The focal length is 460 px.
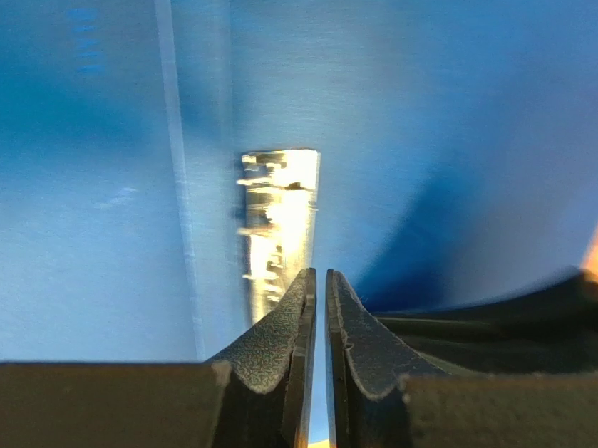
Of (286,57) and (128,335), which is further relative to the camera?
(128,335)

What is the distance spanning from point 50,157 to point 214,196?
6.0 centimetres

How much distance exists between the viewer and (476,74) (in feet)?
0.652

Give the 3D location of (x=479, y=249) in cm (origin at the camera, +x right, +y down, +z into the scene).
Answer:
(10.4, 1.5, 26.2)

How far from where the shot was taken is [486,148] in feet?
0.734

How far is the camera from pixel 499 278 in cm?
28.4

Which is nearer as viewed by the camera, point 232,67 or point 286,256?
point 232,67

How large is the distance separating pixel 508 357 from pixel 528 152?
0.345 feet

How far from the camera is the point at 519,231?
0.870 feet

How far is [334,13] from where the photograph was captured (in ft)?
0.547

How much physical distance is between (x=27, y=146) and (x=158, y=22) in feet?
0.201

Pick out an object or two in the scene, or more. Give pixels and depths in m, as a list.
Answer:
- clip [278,214]: 0.206 m

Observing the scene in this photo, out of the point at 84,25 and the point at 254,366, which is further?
the point at 84,25

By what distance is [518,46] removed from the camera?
198mm

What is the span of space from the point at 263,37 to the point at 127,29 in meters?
0.045

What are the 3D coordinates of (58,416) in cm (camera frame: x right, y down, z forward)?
(-1.6, 1.3, 3.1)

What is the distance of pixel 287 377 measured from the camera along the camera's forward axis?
6.9 cm

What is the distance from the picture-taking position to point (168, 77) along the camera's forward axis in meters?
0.162
